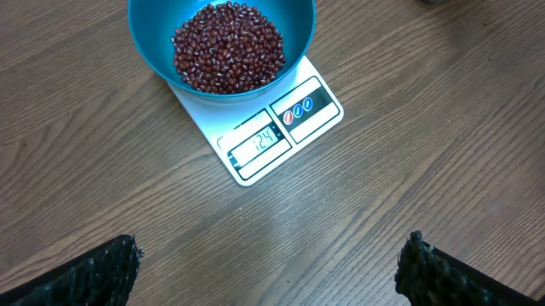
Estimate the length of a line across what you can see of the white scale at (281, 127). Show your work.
True size ≈ 15.1 cm
Edges: (206, 137), (312, 64)
Apparent size = sqrt((312 - 206)^2 + (137 - 64)^2) = 129 px
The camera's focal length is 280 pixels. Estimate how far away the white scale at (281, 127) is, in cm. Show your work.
Depth = focal length * true size / apparent size = 280 * 15.1 / 129 = 32.8 cm
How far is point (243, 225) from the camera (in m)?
0.315
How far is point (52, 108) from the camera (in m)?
0.322
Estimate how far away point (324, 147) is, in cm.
33.7
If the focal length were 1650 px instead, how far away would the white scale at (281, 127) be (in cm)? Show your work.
Depth = focal length * true size / apparent size = 1650 * 15.1 / 129 = 193.1 cm
